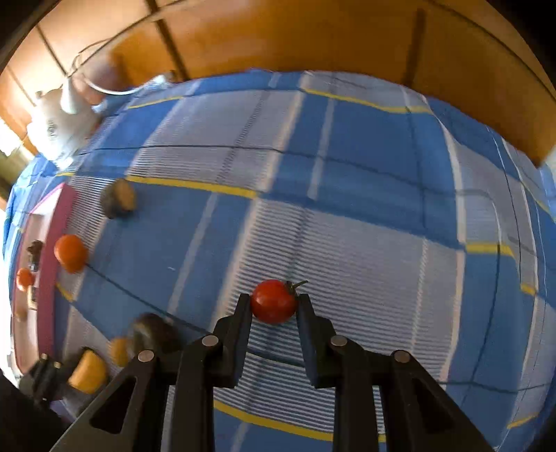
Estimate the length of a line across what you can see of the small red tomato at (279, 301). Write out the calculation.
True size ≈ 2.5 cm
Edges: (278, 324), (280, 280)
Apparent size = sqrt((280 - 278)^2 + (324 - 280)^2) = 44 px
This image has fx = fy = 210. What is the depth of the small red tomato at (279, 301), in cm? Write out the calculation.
Depth = focal length * true size / apparent size = 210 * 2.5 / 44 = 11.9 cm
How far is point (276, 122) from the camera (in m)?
0.193
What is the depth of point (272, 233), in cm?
15.2
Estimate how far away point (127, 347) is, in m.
0.115
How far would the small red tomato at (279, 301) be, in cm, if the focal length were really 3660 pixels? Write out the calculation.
Depth = focal length * true size / apparent size = 3660 * 2.5 / 44 = 208.0 cm
